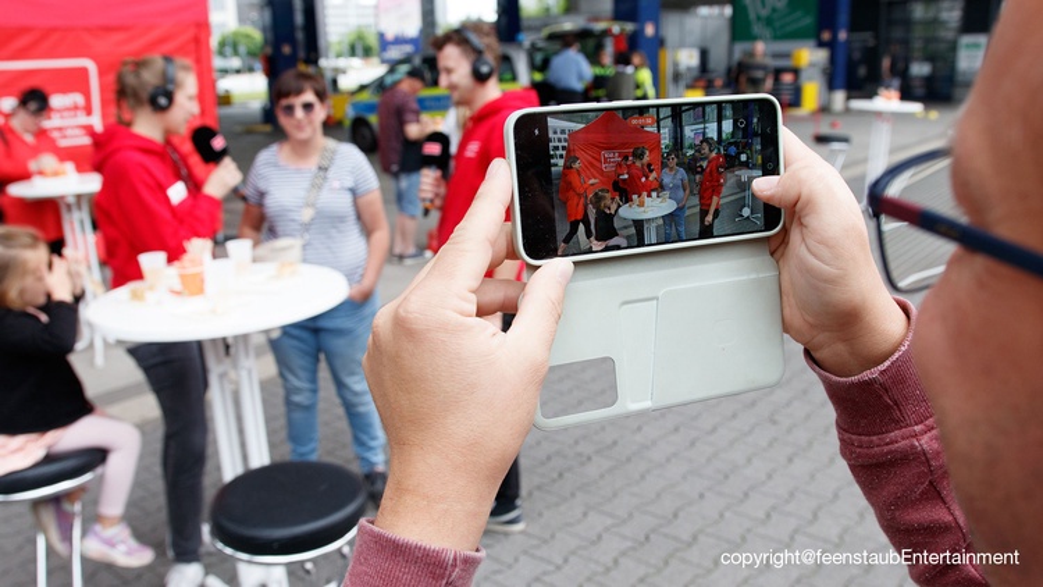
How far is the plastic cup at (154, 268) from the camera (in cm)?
305.7
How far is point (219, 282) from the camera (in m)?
3.041
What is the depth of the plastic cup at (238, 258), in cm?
336.9
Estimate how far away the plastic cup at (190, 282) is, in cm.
307.0
